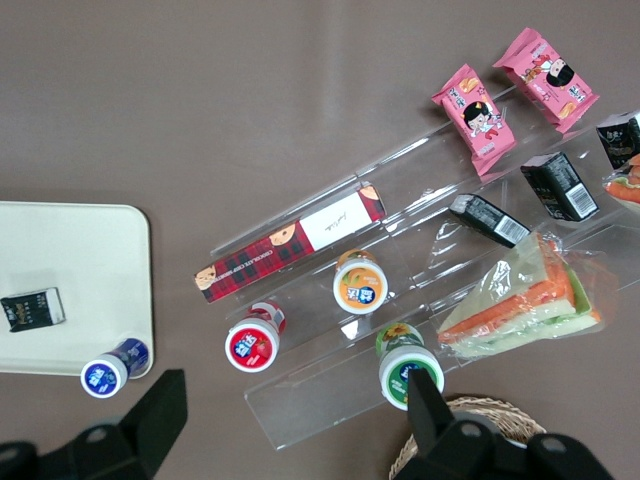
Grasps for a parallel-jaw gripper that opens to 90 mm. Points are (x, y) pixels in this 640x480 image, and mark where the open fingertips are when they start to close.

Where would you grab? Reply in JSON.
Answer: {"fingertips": [[324, 287], [394, 274]]}

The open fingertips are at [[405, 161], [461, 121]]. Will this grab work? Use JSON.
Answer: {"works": false, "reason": "finger_hits_object"}

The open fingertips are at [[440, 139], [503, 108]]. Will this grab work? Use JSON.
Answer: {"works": true}

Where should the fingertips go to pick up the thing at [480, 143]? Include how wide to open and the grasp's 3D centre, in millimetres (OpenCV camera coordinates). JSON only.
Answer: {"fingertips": [[443, 143], [498, 101]], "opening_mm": 86, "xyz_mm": [187, -151, 490]}

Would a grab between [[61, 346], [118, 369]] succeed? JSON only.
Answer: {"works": false, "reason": "finger_hits_object"}

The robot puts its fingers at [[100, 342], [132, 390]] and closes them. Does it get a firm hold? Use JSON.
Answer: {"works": true}

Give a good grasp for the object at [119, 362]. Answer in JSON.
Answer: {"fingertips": [[97, 347], [132, 387]]}

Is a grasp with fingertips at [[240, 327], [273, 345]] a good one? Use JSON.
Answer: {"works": false, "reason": "too_narrow"}

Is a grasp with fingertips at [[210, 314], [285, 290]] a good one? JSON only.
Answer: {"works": false, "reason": "slips"}

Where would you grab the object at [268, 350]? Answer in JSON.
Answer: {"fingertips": [[227, 319], [287, 353]]}

